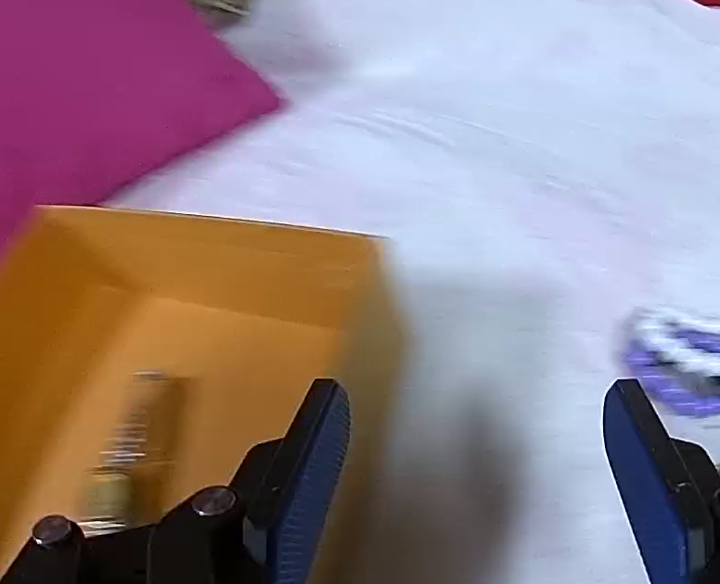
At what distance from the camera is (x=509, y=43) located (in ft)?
1.418

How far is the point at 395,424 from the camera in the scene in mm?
215

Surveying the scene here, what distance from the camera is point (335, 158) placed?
349mm

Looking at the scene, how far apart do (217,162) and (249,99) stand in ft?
0.233

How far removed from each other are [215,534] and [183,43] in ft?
1.303

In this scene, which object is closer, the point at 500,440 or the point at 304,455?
the point at 304,455

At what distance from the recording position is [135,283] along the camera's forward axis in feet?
0.915

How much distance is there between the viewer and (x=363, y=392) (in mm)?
185

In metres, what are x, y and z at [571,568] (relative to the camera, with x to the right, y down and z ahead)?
(0.065, 0.094, 0.164)

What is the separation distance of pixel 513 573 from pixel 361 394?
0.078 m

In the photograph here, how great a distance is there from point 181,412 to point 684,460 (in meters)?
0.204

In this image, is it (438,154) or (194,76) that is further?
(194,76)

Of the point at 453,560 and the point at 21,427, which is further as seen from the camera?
the point at 21,427

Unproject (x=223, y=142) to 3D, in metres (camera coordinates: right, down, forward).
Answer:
(-0.104, -0.107, 0.402)

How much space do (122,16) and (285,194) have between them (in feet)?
0.643

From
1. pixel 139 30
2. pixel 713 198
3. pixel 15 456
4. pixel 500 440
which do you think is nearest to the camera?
pixel 500 440

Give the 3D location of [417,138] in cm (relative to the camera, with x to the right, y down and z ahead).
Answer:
(3.4, -9.4, 34.2)

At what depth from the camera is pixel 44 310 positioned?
271 mm

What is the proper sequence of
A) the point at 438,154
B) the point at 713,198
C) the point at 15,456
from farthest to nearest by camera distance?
the point at 438,154 → the point at 713,198 → the point at 15,456

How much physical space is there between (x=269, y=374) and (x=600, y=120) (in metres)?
0.263

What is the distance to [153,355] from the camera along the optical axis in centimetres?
25.9

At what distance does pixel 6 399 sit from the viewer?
24.8 centimetres

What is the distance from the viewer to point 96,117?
342 mm
